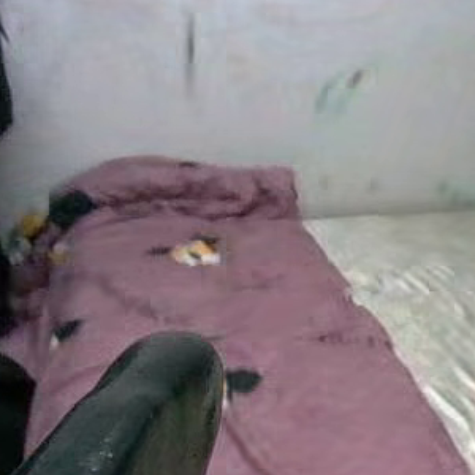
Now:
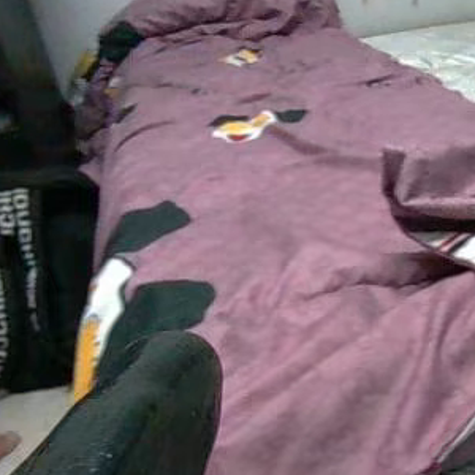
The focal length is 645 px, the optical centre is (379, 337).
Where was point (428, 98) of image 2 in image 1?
[379, 386]
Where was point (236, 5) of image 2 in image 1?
[196, 185]
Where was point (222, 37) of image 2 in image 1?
[179, 212]
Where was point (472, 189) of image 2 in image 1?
out of view
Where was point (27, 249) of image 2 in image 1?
out of view
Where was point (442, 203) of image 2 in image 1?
out of view
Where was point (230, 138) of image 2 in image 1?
hidden
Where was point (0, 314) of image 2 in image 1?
out of view
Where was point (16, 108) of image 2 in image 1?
out of view
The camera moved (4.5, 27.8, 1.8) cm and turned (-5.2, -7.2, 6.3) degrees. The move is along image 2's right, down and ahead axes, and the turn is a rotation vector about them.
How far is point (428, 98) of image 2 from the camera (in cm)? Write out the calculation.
Same point in image 1: (379, 386)
Lens distortion: small
With the camera's turn undone = (379, 386) rotated by (5.2, 7.2, -6.3) degrees = (462, 323)
Parallax in y = 323 - 98 = 225 px
Pixels from centre = 323 - 337 = -14 px
Depth = (focal length * move down - pixels from centre * move ahead) / parallax = (645 * 27.8 - (-14) * 1.8) / 225 = (17931 - (-25.2)) / 225 = 17956.2 / 225 = 79.8 cm
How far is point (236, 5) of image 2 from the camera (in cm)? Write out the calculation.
Same point in image 1: (196, 185)
Lens distortion: small
With the camera's turn undone = (196, 185) rotated by (5.2, 7.2, -6.3) degrees = (259, 144)
Parallax in y = 144 - 5 = 139 px
Pixels from centre = 144 - 337 = -193 px
Depth = (focal length * move down - pixels from centre * move ahead) / parallax = (645 * 27.8 - (-193) * 1.8) / 139 = (17931 - (-347.4)) / 139 = 18278.4 / 139 = 131.5 cm
